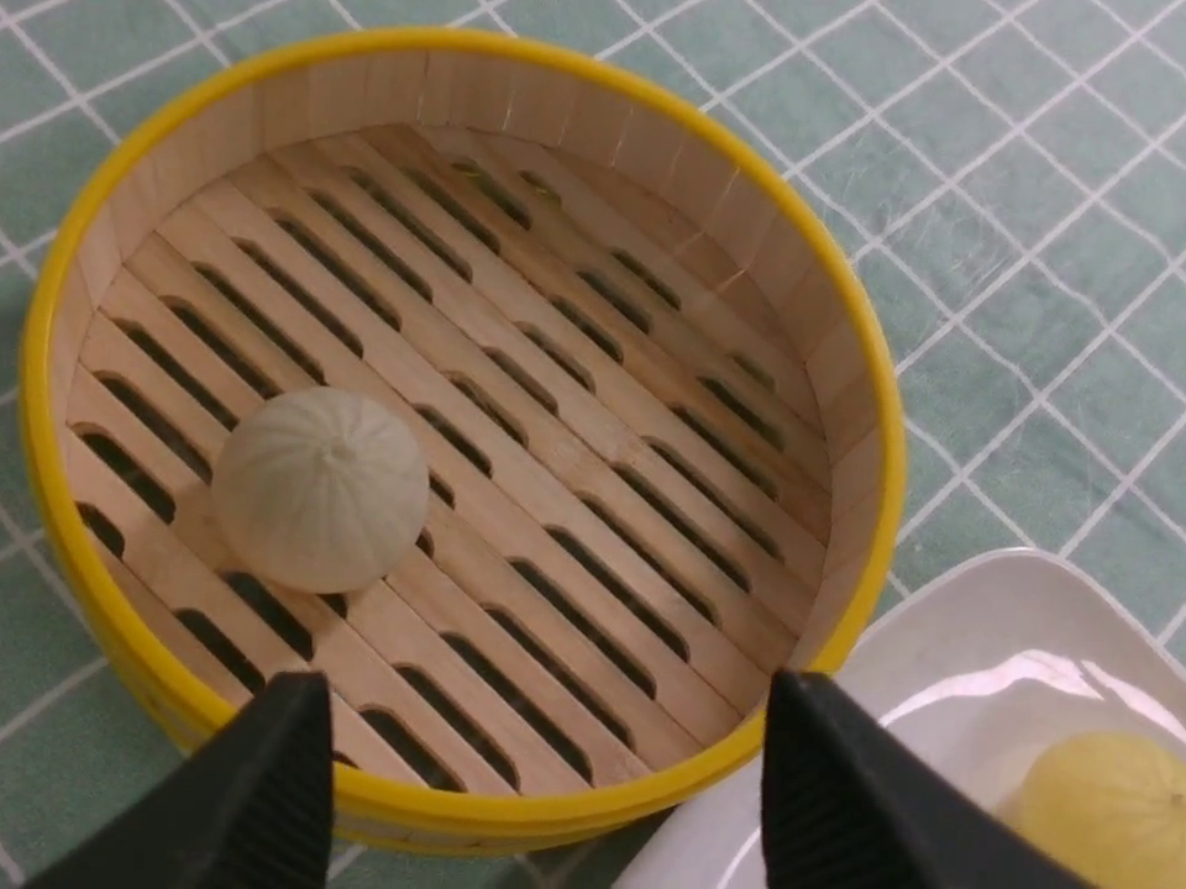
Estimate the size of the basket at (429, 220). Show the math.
Physical size ~ 22.2 cm
Edge pixels: (287, 48), (641, 816)
Apparent size = sqrt((641 - 287)**2 + (816 - 48)**2) = 846 px
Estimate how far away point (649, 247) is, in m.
0.34
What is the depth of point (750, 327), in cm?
33.1
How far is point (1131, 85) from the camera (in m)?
0.47
